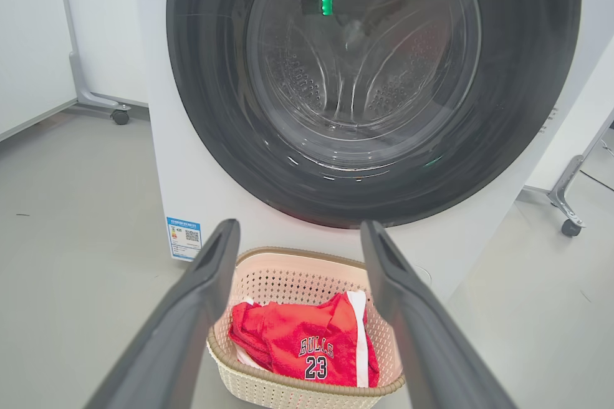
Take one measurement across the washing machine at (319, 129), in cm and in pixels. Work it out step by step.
True span ≈ 53.2 cm
Endpoints: (153, 129), (542, 129)
Span in pixels = 542 - 153 = 389 px
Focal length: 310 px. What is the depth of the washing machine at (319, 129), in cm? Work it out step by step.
Distance = focal length × true span / span in pixels = 310 × 53.2 / 389 = 42.4 cm
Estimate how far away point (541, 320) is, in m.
0.630
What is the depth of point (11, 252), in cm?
50.6
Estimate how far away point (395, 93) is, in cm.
42.8
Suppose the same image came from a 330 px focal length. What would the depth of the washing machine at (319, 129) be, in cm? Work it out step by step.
Distance = focal length × true span / span in pixels = 330 × 53.2 / 389 = 45.1 cm
